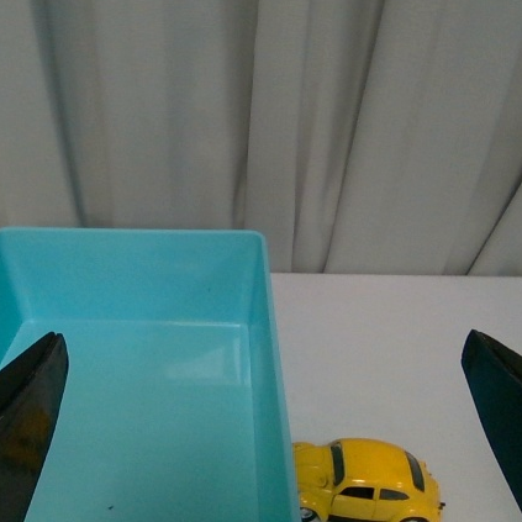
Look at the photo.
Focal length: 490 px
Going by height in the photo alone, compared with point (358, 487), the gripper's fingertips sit higher.
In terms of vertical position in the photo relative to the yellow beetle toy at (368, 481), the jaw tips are further up.
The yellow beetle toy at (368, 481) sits 0.252 m from the gripper's fingertips.
